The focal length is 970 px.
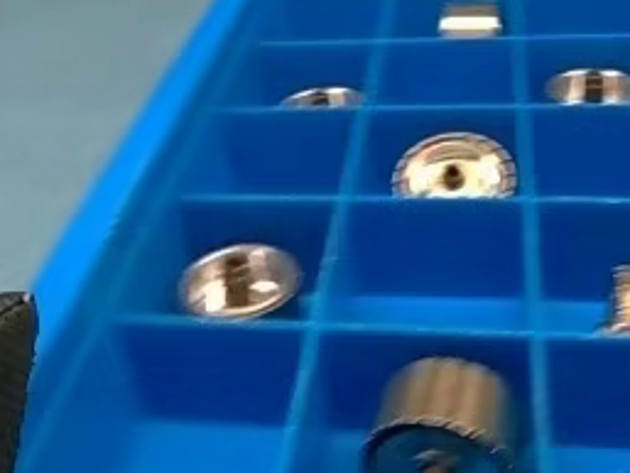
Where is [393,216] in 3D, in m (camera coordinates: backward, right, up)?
(-0.269, 0.022, 0.006)

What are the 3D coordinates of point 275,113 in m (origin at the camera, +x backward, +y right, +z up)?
(-0.308, -0.013, 0.039)

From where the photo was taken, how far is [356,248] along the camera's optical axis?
27.5 cm

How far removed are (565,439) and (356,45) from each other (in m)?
0.163

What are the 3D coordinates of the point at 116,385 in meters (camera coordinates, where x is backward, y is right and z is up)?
(-0.235, -0.048, -0.036)

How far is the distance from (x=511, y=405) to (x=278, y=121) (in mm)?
130

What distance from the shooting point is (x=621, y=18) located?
1.175 feet

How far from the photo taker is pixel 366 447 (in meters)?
0.217

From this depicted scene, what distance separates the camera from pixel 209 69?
30.4 cm

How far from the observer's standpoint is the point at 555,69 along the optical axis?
32.8cm

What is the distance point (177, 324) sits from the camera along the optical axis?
0.233m

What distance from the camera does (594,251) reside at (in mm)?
264

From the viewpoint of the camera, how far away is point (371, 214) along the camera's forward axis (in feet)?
0.884

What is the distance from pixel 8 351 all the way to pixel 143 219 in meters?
0.162

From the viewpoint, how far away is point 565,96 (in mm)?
322

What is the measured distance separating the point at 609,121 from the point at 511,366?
0.342ft
